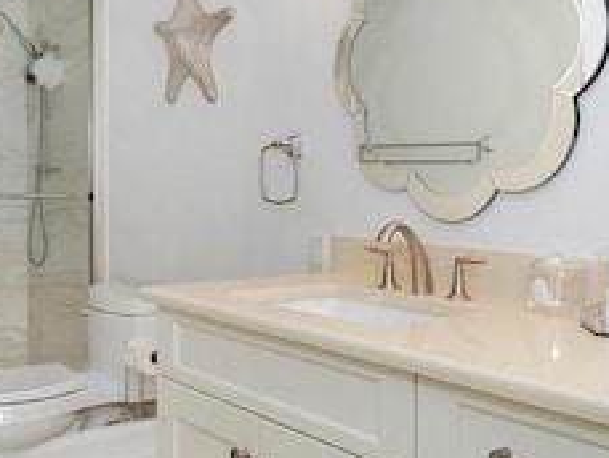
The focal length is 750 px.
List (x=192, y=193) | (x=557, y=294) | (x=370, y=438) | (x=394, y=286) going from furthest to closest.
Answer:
(x=192, y=193), (x=394, y=286), (x=557, y=294), (x=370, y=438)

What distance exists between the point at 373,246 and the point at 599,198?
0.66 metres

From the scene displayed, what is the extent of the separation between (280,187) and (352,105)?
0.42 m

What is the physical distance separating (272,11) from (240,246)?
791 millimetres

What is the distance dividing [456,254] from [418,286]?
121mm

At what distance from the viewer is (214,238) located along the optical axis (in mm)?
2722

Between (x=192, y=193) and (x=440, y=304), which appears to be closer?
(x=440, y=304)

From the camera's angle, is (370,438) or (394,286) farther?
(394,286)

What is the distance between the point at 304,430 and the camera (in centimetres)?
134

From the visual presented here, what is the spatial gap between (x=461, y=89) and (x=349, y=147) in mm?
435

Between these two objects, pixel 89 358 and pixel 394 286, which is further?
pixel 89 358

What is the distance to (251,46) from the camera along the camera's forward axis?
2.52m

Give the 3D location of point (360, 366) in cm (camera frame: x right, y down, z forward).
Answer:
(10, 22, 123)

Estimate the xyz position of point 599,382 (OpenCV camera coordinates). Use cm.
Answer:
(38, 20, 95)

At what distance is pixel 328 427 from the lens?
1291 millimetres

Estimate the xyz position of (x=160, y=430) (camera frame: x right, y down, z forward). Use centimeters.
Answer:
(-32, 45, 176)

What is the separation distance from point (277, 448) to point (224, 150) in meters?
1.44

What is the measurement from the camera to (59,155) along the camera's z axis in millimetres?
3339

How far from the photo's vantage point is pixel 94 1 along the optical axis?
10.6 ft

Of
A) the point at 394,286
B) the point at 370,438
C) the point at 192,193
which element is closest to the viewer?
the point at 370,438

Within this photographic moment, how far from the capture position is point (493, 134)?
173 centimetres

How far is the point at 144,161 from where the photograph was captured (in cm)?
305

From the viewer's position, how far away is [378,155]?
2.04m
